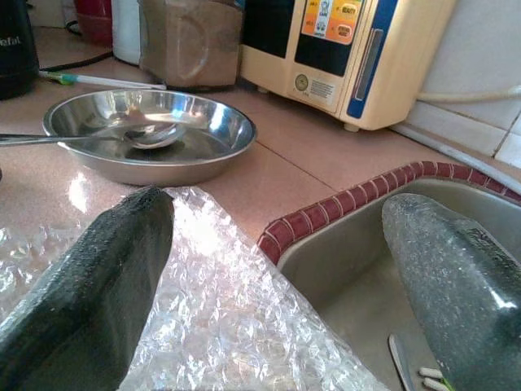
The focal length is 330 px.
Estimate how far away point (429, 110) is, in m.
0.444
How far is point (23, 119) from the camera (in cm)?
30.0
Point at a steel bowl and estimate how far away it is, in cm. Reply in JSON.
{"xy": [220, 133], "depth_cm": 30.3}
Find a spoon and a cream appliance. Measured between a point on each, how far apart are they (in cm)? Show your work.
Spoon: pixel (152, 136), depth ≈ 28.9 cm
Cream appliance: pixel (353, 59), depth ≈ 33.5 cm
Offset in the image plane ≈ 21.1 cm
Depth offset = 33.5 − 28.9 = 4.6 cm
Total distance = √(offset in the image plane² + depth offset²) = √(21.1² + 4.6²) = 21.6 cm
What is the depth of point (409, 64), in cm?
33.7
